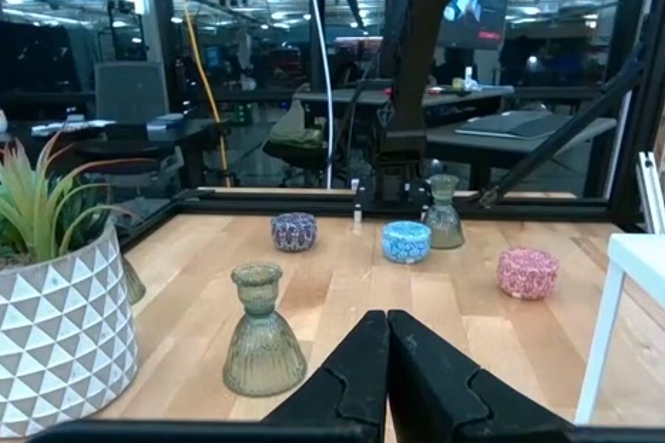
To centre the potted plant by trimming the frame, which side should I trim, right or left? Answer in JSON.
=> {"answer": "right"}
Would a gripper entering from the right border of the photo reach the pink holder near (527, 265) sooner than one entering from the left border? Answer in JSON.
=> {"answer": "yes"}
Which vertical rule-of-thirds line is the pink holder near (527, 265) nearer to: left or right? Answer in JSON.
=> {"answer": "right"}
